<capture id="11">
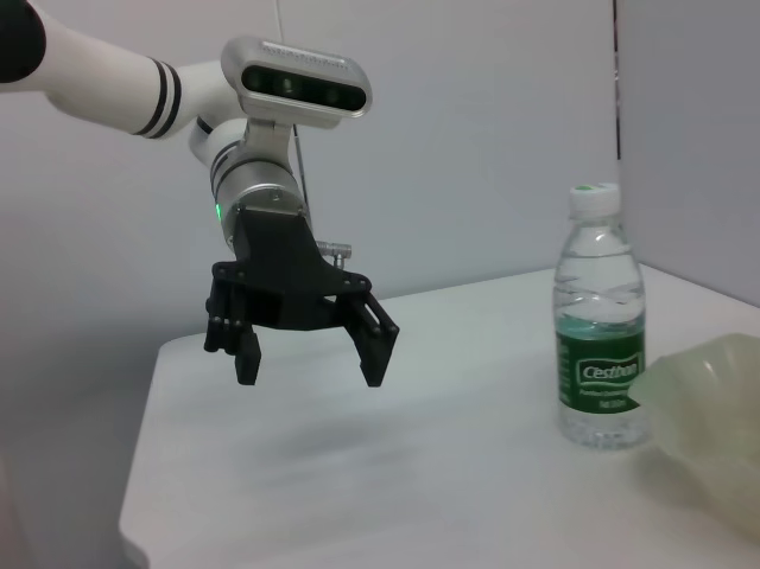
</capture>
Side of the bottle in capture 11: right.
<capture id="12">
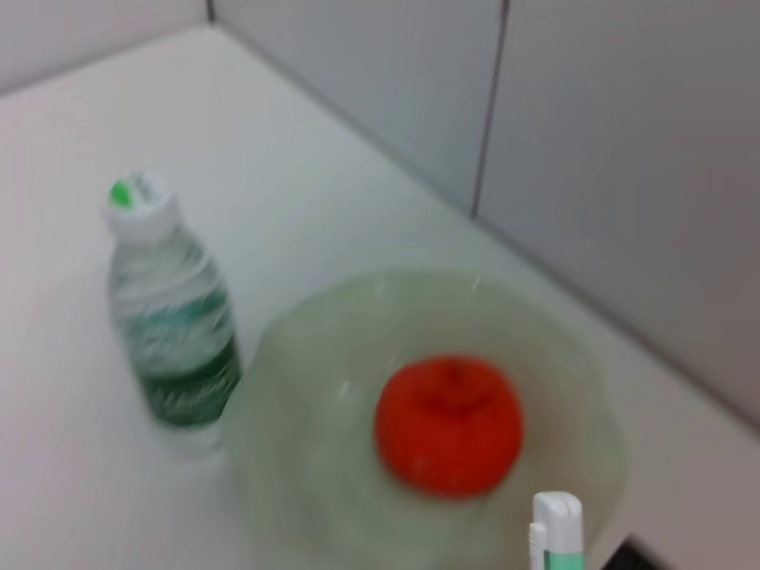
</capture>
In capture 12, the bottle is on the left.
